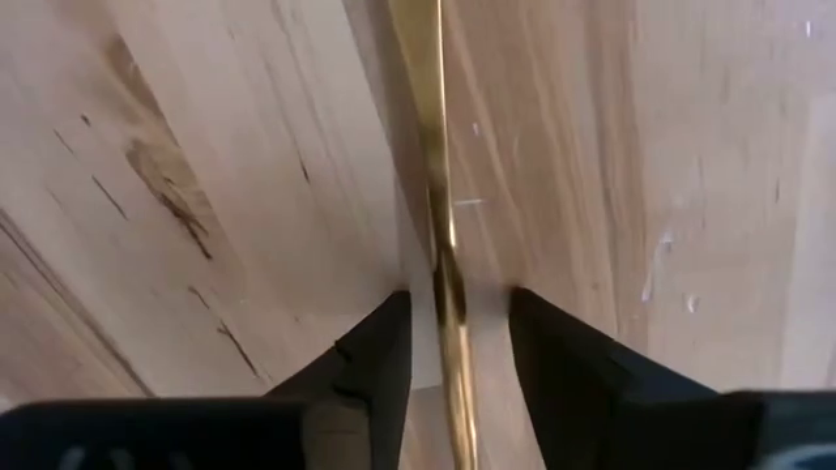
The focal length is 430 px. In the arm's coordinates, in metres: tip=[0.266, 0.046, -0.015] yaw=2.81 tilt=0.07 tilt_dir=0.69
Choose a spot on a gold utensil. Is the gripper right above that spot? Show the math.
Gold utensil: at (438, 196)
Where the gripper would land: (466, 307)
Error right in the image ≈ -0.008 m
Error up in the image ≈ 0.031 m
Image right, in the arm's axes = (cos(yaw), sin(yaw)) = (cos(2.81), sin(2.81)) = (-0.946, 0.326)
Image up, in the arm's axes = (-sin(yaw), cos(yaw)) = (-0.326, -0.946)
Move = error right * image right + error up * image up = -0.008 * (-0.946, 0.326) + 0.031 * (-0.326, -0.946) = (-0.003, -0.032) m
Target = tip + move = (0.266, 0.046) + (-0.003, -0.032) = (0.263, 0.014) m
Distance to move = sqrt((-0.003)^2 + (-0.032)^2) = 0.032 m
Lined up (within 0.02 m)? 0.032 >= 0.02, so no
